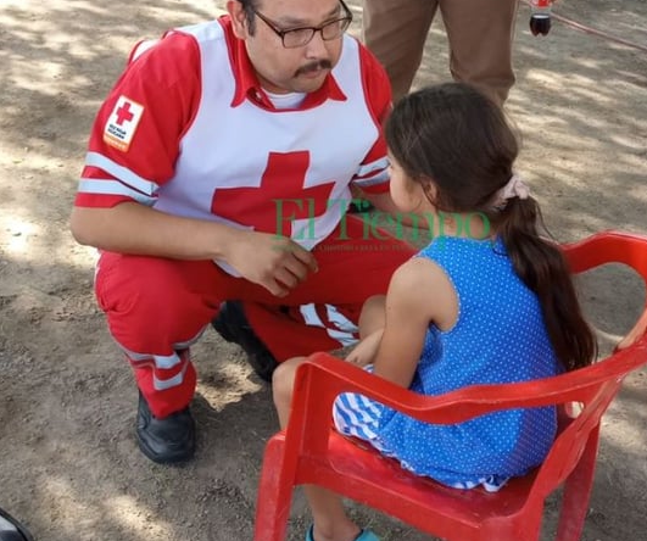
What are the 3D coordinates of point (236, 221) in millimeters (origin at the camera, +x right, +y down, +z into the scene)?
(-211, -121, 2444)

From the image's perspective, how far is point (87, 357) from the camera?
2.87 meters

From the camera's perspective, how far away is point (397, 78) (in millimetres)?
3347

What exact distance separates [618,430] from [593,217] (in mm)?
1203

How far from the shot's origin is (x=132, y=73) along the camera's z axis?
219 cm

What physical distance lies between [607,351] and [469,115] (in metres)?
1.42

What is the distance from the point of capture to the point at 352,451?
189 centimetres

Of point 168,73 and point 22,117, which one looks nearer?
point 168,73

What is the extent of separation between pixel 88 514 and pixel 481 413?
46.9 inches

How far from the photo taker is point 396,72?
10.9ft

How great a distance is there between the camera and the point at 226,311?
277 cm

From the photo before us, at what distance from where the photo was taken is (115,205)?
2.23 m

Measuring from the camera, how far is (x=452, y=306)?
175 centimetres

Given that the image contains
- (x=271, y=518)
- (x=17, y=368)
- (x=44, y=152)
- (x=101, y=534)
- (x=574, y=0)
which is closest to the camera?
(x=271, y=518)

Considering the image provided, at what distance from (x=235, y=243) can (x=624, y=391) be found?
4.19 feet

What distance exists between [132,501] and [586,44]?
3.95 meters

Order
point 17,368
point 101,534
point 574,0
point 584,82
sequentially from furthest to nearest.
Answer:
point 574,0 → point 584,82 → point 17,368 → point 101,534

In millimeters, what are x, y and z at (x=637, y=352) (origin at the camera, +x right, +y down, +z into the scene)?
(486, 128, 1515)

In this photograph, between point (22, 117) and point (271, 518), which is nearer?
point (271, 518)

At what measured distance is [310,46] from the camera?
213 centimetres

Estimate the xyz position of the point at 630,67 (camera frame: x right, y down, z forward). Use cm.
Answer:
(161, -107, 509)

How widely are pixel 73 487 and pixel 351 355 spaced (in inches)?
32.8
